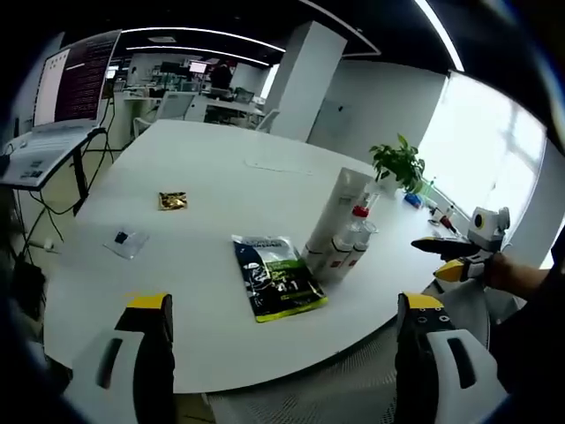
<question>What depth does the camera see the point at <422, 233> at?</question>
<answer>72 centimeters</answer>
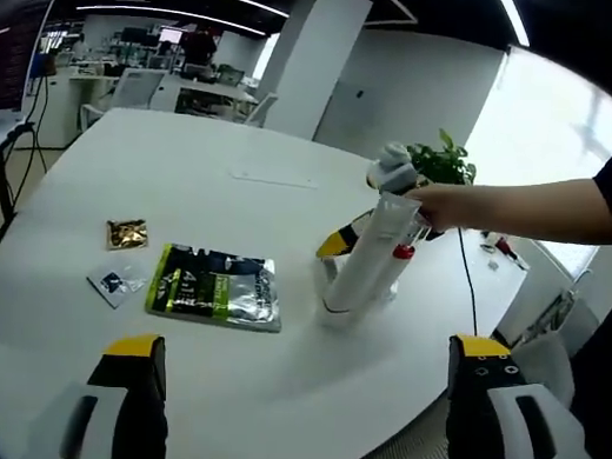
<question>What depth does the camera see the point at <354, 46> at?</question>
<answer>333 centimeters</answer>
